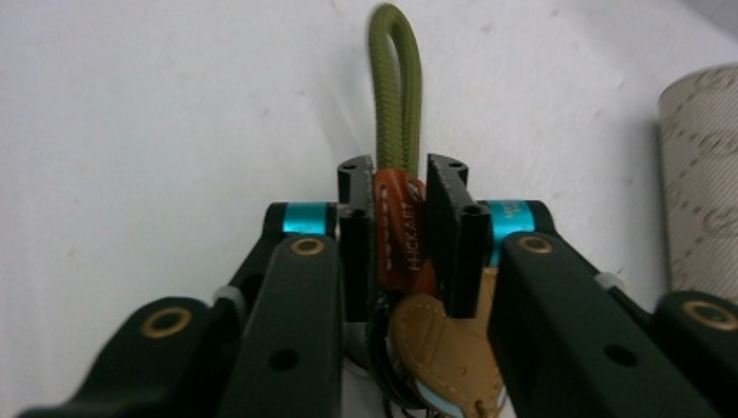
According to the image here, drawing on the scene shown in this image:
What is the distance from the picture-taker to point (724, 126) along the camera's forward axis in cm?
10.5

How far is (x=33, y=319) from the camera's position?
99mm

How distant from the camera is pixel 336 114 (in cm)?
13.0

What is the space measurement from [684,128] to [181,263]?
0.504 ft

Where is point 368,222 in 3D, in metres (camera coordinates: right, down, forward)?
(0.000, 0.003, 0.078)

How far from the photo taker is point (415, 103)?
0.12 m

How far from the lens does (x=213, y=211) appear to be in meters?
0.11

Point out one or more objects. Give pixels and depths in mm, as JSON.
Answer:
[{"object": "tan leather tag", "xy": [444, 347], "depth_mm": 86}]

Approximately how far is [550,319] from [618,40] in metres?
0.14

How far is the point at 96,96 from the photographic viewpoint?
0.13 metres

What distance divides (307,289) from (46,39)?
6.07 inches

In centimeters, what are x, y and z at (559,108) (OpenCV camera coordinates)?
(6.7, -3.5, 13.2)

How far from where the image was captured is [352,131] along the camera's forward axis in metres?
0.13

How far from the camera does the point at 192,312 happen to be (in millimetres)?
58

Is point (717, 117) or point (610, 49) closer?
point (717, 117)

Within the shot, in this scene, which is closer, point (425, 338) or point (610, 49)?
point (425, 338)

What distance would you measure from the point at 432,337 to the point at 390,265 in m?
0.02

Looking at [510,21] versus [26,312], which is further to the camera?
[510,21]
